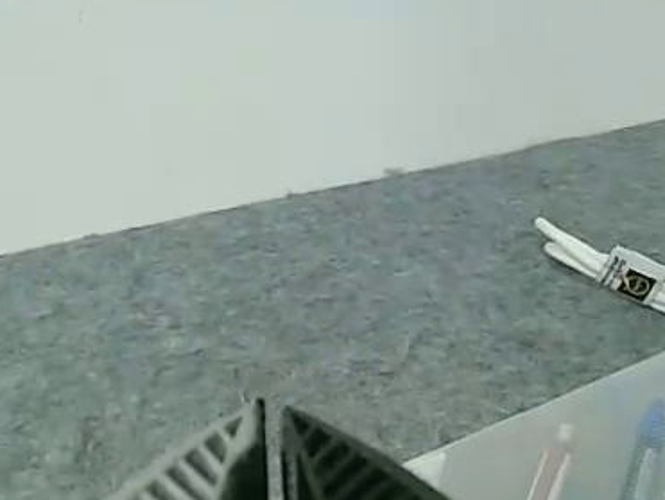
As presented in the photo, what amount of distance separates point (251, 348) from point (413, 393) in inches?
3.38

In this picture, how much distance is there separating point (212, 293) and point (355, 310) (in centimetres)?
8.2

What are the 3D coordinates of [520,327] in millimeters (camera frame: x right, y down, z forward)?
(97, 40, 413)

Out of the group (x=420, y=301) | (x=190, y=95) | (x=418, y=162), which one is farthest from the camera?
(x=418, y=162)

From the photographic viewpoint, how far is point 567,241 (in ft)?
1.510

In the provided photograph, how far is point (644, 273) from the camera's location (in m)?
0.425

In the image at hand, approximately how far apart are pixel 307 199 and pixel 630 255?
0.206 m

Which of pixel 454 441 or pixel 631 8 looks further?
pixel 631 8

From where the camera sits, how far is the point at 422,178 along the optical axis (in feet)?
1.809

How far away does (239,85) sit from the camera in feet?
1.662

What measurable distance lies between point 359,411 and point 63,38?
0.267m

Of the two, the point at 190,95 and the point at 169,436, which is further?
the point at 190,95

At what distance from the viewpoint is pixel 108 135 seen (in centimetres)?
49.6

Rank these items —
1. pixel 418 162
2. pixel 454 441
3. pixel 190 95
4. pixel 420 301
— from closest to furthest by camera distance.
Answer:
1. pixel 454 441
2. pixel 420 301
3. pixel 190 95
4. pixel 418 162

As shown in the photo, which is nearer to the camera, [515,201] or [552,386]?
[552,386]

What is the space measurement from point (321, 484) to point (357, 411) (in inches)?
10.19

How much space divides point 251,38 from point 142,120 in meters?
0.083

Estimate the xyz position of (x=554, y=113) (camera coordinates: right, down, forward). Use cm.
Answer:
(16.2, -9.9, 59.1)

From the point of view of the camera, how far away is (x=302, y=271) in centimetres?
46.5

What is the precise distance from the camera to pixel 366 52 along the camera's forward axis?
0.522 metres

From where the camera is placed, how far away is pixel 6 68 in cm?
45.7

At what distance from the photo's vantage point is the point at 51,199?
503mm

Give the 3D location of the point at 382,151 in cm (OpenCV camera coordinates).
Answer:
(3.5, -6.9, 56.6)
